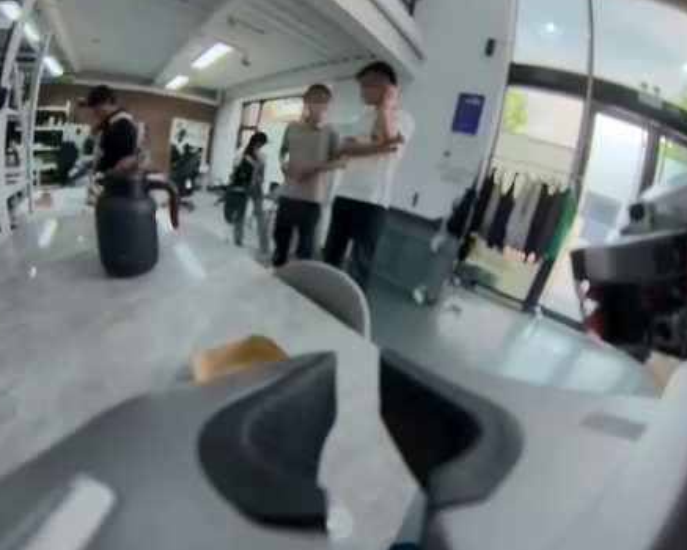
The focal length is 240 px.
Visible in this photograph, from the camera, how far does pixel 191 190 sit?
378.2 cm

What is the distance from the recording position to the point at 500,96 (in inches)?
68.31

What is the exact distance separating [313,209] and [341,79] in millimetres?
2488

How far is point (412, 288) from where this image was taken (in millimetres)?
2329

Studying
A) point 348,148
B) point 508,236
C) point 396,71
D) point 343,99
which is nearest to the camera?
point 348,148

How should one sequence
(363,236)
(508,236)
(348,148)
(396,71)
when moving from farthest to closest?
1. (396,71)
2. (508,236)
3. (363,236)
4. (348,148)

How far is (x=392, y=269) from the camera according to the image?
2.427 m

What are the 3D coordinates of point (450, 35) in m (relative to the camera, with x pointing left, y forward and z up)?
(-1.223, 1.723, 2.708)

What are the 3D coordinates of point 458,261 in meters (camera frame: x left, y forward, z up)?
(-1.352, 2.619, 0.132)

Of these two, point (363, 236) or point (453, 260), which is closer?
point (363, 236)

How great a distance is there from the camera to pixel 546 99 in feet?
5.291

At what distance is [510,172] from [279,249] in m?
2.327

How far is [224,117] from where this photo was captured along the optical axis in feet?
15.025

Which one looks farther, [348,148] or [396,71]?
[396,71]

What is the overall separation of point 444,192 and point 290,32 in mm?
2720

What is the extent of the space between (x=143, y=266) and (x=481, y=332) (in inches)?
88.07

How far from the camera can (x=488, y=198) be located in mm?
1986

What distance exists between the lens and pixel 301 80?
3.105 meters

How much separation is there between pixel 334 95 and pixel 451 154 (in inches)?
78.21

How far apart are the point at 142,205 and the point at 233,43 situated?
3.734 m

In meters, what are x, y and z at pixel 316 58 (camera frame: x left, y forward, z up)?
(0.437, 2.606, 3.141)

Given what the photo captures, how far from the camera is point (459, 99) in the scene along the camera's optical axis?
194.2cm

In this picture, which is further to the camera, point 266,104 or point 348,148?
point 266,104
